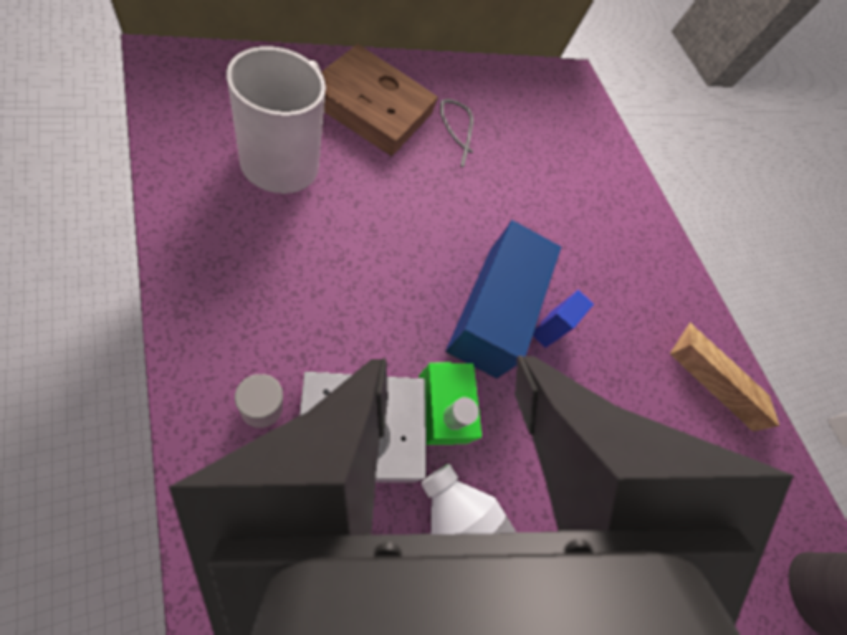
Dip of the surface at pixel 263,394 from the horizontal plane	0 degrees
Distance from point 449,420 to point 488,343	0.084 m
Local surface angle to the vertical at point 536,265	90 degrees
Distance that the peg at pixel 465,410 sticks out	0.030 m
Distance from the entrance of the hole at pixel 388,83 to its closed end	0.008 m
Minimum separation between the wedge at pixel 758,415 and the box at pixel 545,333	0.147 m
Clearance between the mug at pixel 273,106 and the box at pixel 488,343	0.225 m
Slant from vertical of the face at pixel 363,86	90 degrees
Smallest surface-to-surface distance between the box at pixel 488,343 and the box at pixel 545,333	0.019 m
